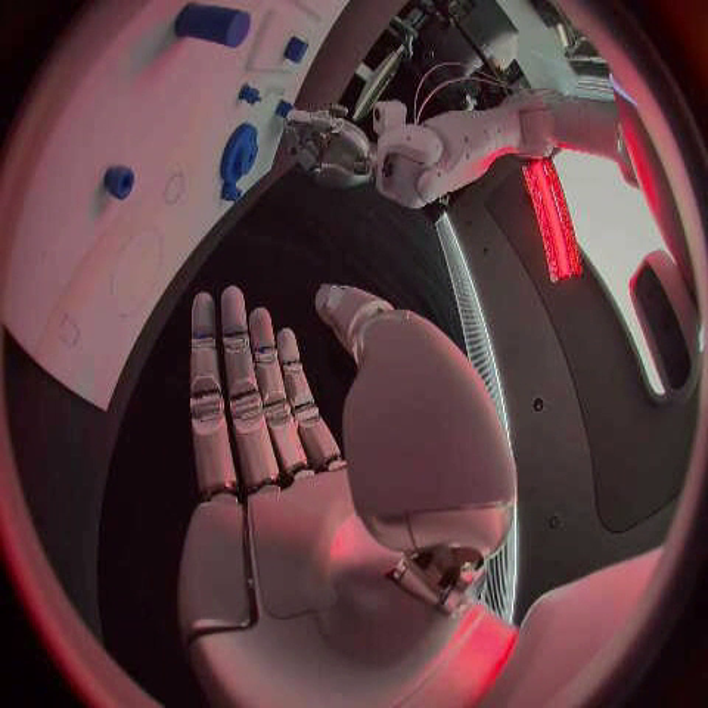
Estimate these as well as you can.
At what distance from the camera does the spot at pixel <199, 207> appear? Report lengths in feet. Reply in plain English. The depth is 0.5 ft.
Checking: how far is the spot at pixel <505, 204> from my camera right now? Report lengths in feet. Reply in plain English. Roughly 5.8 ft from the viewpoint.
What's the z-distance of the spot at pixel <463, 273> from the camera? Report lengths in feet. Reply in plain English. 7.5 ft.
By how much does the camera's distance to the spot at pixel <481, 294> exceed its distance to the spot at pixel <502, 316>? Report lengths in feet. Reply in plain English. The gap is 1.0 ft.
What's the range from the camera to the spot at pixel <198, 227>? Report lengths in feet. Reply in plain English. Around 0.6 ft.
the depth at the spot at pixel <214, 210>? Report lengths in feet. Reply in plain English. The camera is 0.6 ft from the spot at pixel <214, 210>.
